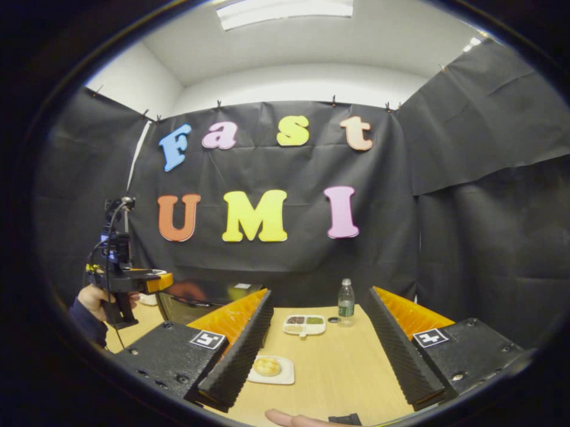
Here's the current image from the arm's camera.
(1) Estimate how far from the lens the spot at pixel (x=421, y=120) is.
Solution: 30.4 in
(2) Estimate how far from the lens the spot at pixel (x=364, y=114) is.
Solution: 41.4 in
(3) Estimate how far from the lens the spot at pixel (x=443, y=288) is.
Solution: 23.9 in
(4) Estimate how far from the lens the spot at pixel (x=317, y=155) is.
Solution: 41.0 in
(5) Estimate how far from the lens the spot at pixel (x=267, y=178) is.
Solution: 41.2 in
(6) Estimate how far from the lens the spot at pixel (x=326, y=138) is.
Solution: 41.3 in
